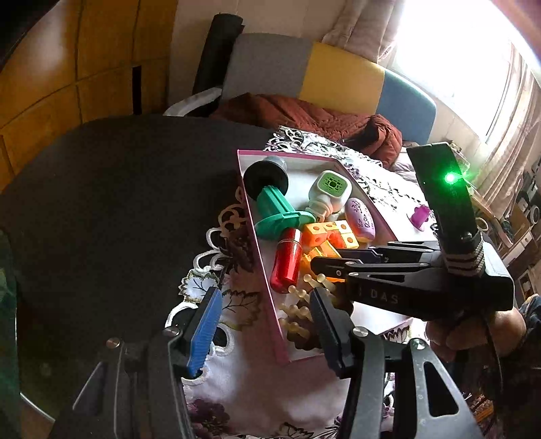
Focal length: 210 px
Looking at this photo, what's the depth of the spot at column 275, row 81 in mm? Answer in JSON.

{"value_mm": 780}

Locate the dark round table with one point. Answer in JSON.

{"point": [112, 189]}

